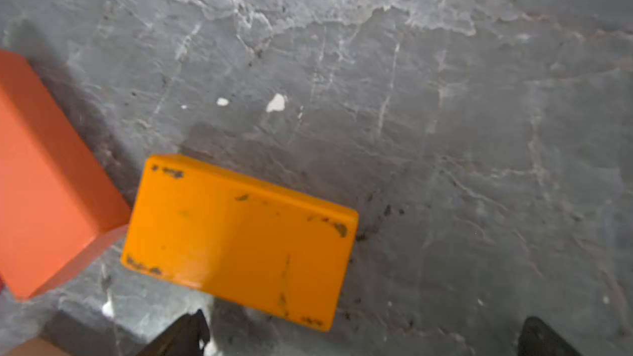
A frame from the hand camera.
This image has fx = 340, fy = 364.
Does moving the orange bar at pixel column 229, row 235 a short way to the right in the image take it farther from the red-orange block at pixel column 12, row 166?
yes

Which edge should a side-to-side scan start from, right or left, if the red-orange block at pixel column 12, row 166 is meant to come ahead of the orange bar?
left

